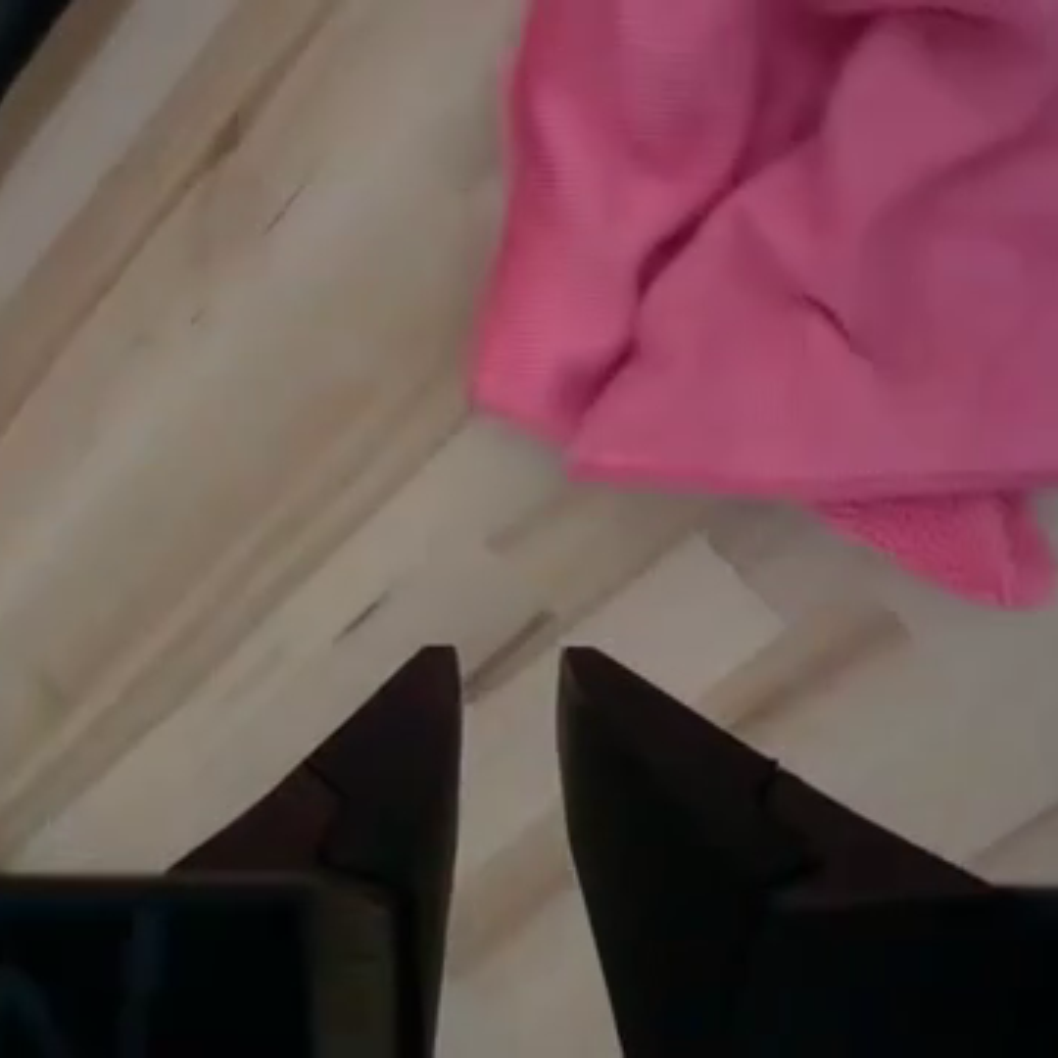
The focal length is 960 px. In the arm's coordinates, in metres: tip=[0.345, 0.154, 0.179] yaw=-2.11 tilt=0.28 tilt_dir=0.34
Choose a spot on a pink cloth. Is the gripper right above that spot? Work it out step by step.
Pink cloth: pixel (900, 283)
Where the gripper would land: (603, 496)
Gap right in the picture ≈ 0.076 m
Gap up in the picture ≈ 0.060 m
Picture right, in the arm's axes = (cos(yaw), sin(yaw)) = (cos(-2.11), sin(-2.11)) = (-0.513, -0.858)
Picture up, in the arm's axes = (-sin(yaw), cos(yaw)) = (0.858, -0.513)
Move = gap right × picture right + gap up × picture up = 0.076 × (-0.513, -0.858) + 0.060 × (0.858, -0.513) = (0.012, -0.096) m
Target = tip + move = (0.345, 0.154) + (0.012, -0.096) = (0.357, 0.058) m
Distance to move = √(0.012² + (-0.096)²) = 0.097 m
Lined up (within 0.02 m)? 0.097 ≥ 0.02, so no
